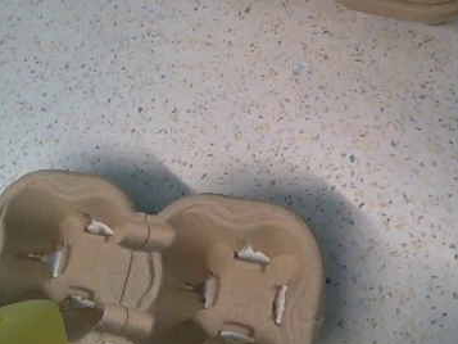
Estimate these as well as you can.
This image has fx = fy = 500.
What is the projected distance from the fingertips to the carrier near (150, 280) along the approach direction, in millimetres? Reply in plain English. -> Roughly 140 mm ahead of the tips.
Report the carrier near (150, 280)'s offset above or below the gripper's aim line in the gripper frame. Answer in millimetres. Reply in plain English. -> Go 116 mm down.
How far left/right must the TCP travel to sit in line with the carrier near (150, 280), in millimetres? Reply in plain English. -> 75 mm left, more or less.
